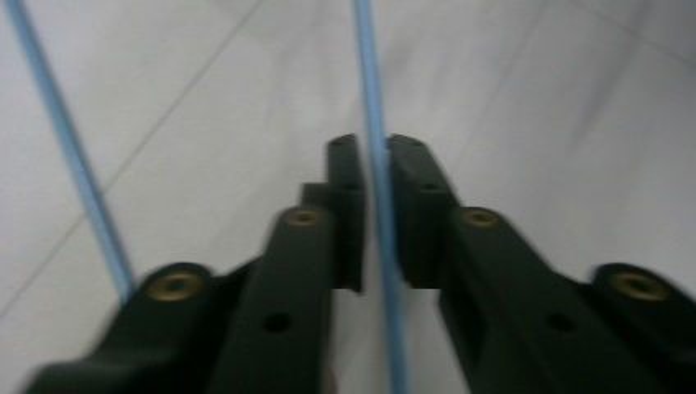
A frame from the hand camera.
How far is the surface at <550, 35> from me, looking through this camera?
0.139 metres
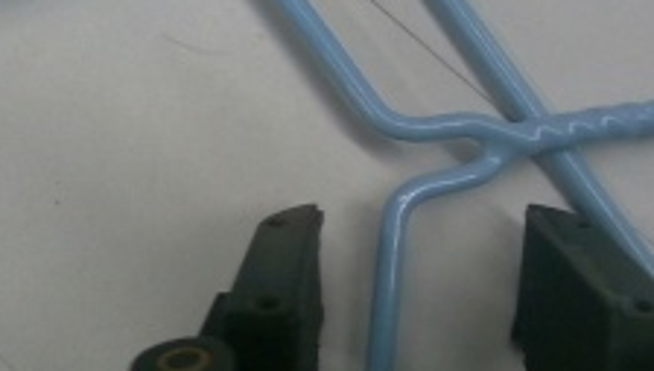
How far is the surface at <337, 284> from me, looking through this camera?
0.111 metres
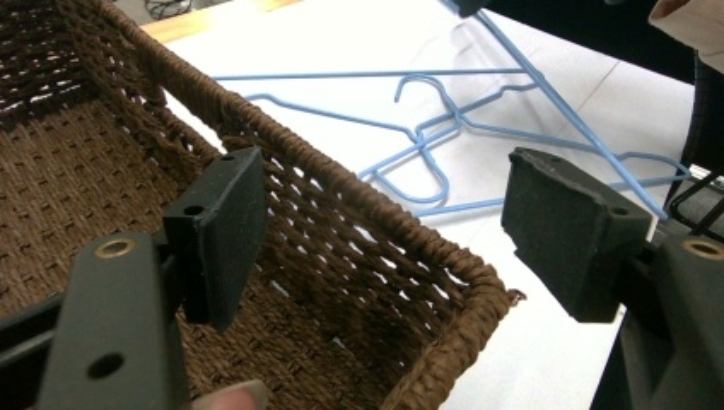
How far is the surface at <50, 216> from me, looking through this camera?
0.246 metres
